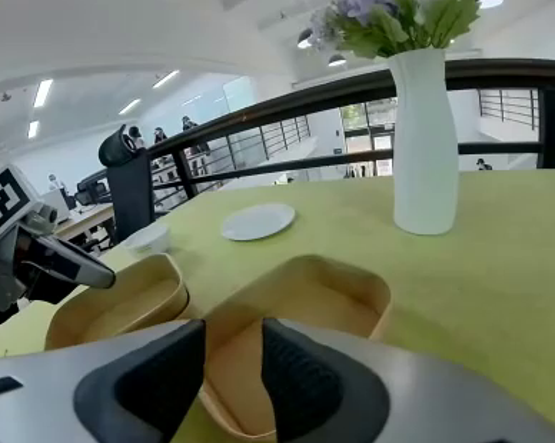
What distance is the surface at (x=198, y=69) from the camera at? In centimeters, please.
Depth: 286.3cm.
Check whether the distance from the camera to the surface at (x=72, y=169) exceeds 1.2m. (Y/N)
Y
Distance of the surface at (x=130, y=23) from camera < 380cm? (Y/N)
Y
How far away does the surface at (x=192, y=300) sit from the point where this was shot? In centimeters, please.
Looks like 25.8cm.
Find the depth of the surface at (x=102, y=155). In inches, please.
Looks like 35.1in.
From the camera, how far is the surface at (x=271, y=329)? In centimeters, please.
About 9.5cm from the camera.
